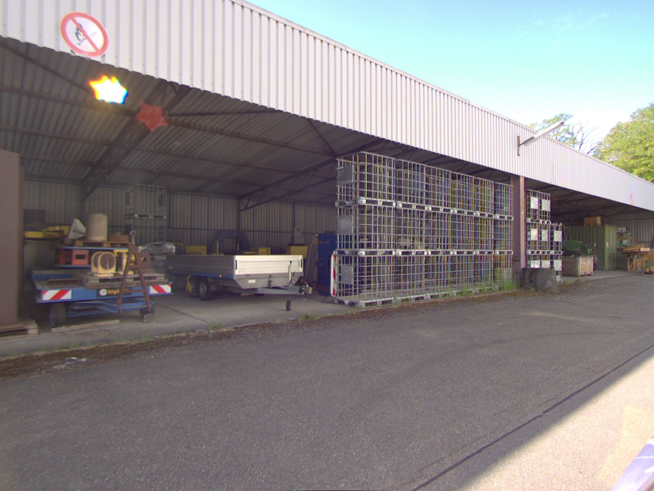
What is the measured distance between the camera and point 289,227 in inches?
987

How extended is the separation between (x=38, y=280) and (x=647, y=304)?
45.7ft

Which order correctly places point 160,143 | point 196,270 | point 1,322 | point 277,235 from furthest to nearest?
point 277,235, point 160,143, point 196,270, point 1,322

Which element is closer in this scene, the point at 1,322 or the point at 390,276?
the point at 1,322

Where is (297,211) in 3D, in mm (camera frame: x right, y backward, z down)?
(-1862, -25503, -2064)

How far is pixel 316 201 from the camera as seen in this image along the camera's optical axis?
26.3 metres

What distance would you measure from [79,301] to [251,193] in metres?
15.4

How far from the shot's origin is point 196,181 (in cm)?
1969

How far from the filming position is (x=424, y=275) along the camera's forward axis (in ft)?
40.6

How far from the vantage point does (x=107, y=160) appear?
15792 mm

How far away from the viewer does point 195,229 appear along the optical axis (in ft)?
69.9

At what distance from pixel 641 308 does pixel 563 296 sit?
2.16 meters

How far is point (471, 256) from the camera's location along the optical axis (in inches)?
574

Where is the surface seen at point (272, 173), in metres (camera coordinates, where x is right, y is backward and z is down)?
(-2.57, -19.04, -3.25)

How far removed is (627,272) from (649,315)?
57.3ft

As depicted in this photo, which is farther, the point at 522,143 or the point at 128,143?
the point at 522,143

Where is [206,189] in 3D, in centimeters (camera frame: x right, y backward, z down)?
(-632, -2140, -285)

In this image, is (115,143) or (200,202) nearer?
(115,143)

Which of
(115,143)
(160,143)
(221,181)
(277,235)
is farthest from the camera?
(277,235)

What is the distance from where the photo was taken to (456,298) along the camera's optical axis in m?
11.1

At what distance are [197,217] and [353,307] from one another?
1479 cm

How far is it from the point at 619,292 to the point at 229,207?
18.1 m

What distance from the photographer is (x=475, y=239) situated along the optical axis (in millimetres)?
13700
